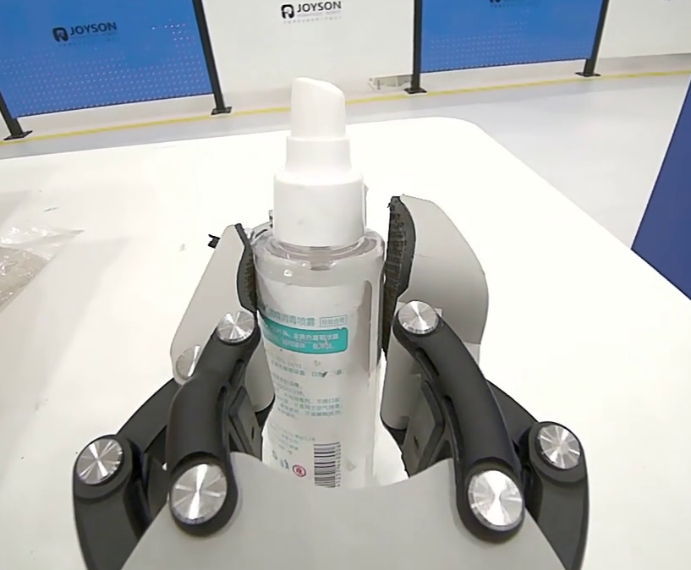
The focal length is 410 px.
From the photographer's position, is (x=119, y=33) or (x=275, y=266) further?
(x=119, y=33)

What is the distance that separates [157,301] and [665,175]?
2.107 feet

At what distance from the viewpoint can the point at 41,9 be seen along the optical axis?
2.174m

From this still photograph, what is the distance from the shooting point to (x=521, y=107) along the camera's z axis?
249.4cm

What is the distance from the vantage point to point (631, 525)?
0.142 metres

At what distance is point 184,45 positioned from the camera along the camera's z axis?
241.9 centimetres

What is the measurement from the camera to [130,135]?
241.4 cm

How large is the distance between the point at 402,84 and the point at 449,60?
0.388 metres

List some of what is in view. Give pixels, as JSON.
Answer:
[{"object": "clear spray bottle", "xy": [316, 328]}]

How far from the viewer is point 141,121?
2.622 metres

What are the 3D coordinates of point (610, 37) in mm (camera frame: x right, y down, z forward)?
(2120, -1966, 2838)

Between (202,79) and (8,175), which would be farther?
(202,79)

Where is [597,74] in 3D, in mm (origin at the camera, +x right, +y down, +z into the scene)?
(2086, -1729, 3018)

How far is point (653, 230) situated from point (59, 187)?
2.455ft

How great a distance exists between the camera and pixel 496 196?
1.043 ft

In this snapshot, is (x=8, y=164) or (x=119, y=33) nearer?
(x=8, y=164)

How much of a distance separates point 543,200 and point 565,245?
0.063 meters

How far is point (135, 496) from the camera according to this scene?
0.073 m
